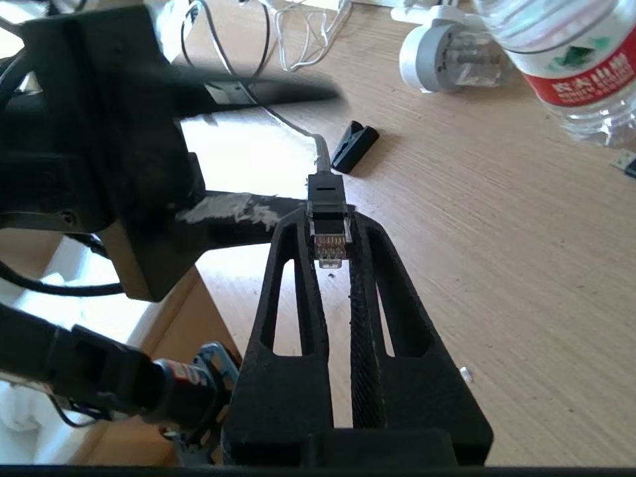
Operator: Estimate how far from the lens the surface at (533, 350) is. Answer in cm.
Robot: 29.2 cm from the camera.
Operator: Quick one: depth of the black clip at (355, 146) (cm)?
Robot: I'd estimate 44.9 cm.
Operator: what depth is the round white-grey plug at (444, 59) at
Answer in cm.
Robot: I'd say 38.0 cm.
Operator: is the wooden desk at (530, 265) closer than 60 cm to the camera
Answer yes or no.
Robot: yes
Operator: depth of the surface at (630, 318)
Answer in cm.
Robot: Estimated at 26.3 cm.
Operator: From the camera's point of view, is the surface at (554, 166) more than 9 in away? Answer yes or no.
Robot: yes
